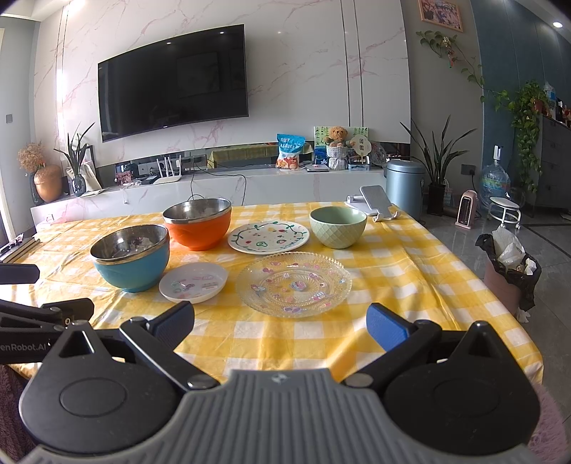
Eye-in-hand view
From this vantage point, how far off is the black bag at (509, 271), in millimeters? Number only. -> 596
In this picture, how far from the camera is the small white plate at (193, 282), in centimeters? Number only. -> 36
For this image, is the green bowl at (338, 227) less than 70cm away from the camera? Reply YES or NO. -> YES
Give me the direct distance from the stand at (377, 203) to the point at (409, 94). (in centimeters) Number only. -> 162
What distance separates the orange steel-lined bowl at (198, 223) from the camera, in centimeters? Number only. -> 41
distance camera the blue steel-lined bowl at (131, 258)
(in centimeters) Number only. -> 30
